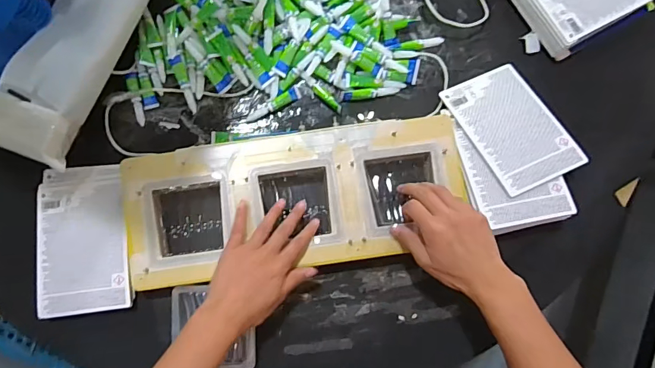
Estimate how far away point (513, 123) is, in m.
0.535
